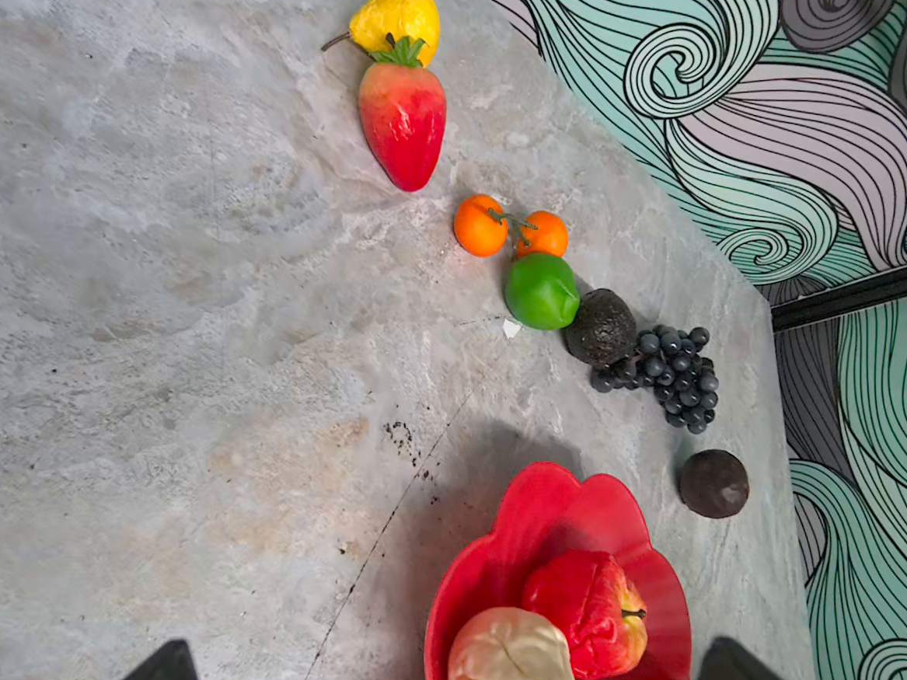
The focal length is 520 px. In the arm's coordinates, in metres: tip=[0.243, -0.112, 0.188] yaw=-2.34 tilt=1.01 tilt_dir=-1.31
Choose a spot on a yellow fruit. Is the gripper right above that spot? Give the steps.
Yellow fruit: pixel (399, 12)
Spot straight below the gripper: (176, 608)
Error right in the image ≈ 0.071 m
Error up in the image ≈ 0.335 m
Image right, in the arm's axes = (cos(yaw), sin(yaw)) = (cos(-2.34), sin(-2.34)) = (-0.696, -0.718)
Image up, in the arm's axes = (-sin(yaw), cos(yaw)) = (0.718, -0.696)
Move = error right · image right + error up · image up = 0.071 · (-0.696, -0.718) + 0.335 · (0.718, -0.696) = (0.191, -0.284) m
Target = tip + move = (0.243, -0.112) + (0.191, -0.284) = (0.434, -0.396) m
Length of the move = √(0.191² + (-0.284)²) = 0.342 m
Lined up (within 0.02 m)? 0.342 ≥ 0.02, so no
